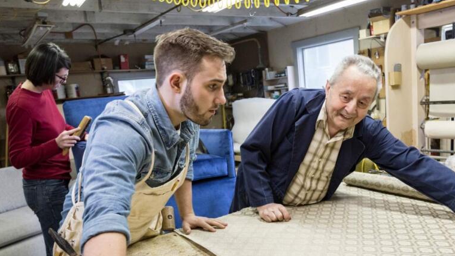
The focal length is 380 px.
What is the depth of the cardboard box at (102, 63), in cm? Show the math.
Opposite edges: (92, 64), (112, 63)
Actual span ≈ 37.4 cm
Apparent span = √((112 − 92)² + (64 − 63)²) = 20 px
Distance = focal length × actual span ÷ apparent span = 380 × 37.4 ÷ 20 = 710.6 cm
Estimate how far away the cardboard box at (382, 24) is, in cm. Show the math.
Opposite edges: (369, 24), (392, 24)
Actual span ≈ 25.6 cm
Apparent span = 392 − 369 = 23 px
Distance = focal length × actual span ÷ apparent span = 380 × 25.6 ÷ 23 = 423.0 cm
